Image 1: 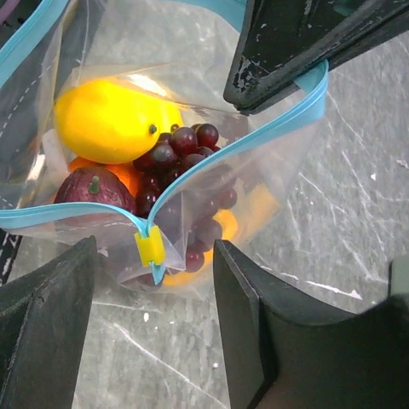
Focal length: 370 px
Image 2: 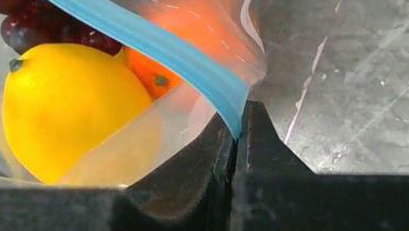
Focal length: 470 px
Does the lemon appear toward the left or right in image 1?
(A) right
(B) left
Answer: B
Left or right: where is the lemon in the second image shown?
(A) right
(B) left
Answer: B
